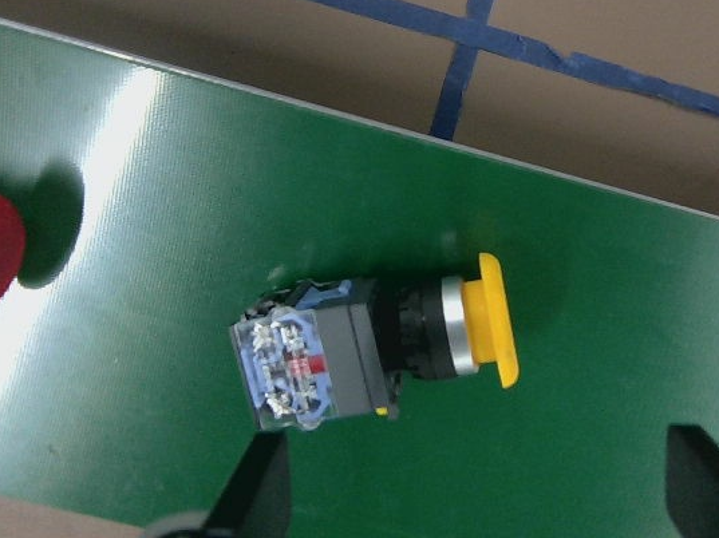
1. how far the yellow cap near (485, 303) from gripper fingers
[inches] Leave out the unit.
1.4
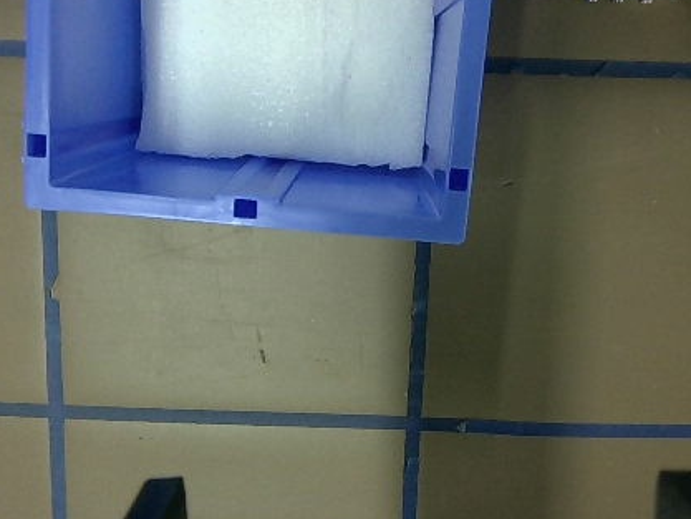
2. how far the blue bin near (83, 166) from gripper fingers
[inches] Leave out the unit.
11.0
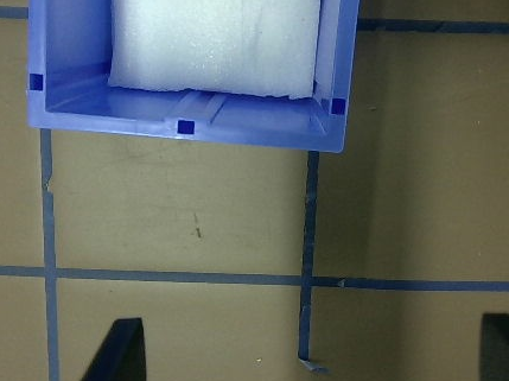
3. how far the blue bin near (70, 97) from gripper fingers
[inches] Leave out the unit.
11.0
